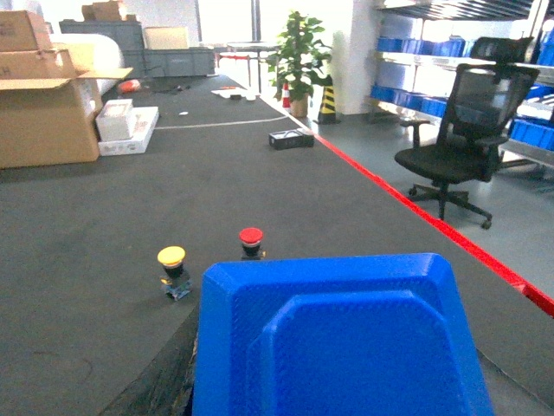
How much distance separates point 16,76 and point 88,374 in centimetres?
95.2

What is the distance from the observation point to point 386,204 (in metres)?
0.85

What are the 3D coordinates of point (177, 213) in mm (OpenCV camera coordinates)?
(-250, -6, 813)

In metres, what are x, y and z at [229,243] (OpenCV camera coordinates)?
(-0.111, 0.055, 0.696)

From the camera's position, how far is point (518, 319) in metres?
0.52

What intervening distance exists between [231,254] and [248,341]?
2.003 feet

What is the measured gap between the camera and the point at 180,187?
939 millimetres

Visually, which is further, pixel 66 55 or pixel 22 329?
pixel 66 55

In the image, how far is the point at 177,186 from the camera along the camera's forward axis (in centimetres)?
94.5

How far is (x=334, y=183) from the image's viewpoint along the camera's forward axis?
970 millimetres

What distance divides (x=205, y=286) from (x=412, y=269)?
0.04 m

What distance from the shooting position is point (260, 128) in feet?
4.77

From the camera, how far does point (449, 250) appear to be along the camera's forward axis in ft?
2.24

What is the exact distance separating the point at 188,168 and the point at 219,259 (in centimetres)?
50.5

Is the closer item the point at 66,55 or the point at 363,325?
the point at 363,325

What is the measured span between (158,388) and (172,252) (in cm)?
48.9

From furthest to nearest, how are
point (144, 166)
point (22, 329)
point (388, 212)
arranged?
1. point (144, 166)
2. point (388, 212)
3. point (22, 329)

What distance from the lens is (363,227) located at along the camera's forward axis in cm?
76.0

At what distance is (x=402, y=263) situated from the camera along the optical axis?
6.8 centimetres

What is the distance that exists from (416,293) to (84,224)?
0.84 meters

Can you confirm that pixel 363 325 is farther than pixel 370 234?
No

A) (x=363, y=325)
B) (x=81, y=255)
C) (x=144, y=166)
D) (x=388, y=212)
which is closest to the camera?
(x=363, y=325)

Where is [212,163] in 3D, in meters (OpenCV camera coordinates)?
(-0.230, -0.166, 1.100)
